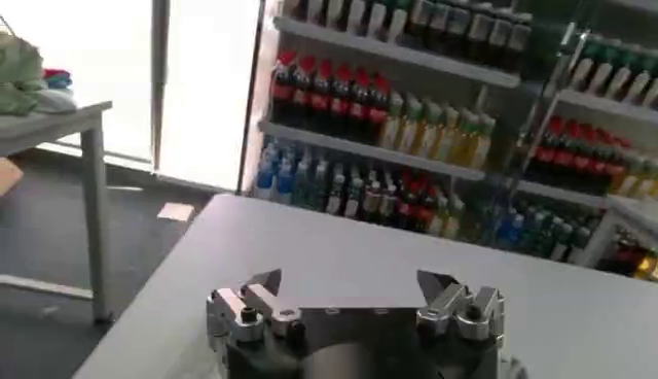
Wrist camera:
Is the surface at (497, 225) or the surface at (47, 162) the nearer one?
The surface at (497, 225)
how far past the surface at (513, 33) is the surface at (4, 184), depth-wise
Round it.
38 cm
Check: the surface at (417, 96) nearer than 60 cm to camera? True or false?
False
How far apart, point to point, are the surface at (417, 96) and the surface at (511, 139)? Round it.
40 cm
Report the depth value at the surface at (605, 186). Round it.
136 cm
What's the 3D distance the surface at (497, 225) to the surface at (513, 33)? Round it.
69 cm
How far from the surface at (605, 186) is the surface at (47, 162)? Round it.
291 cm
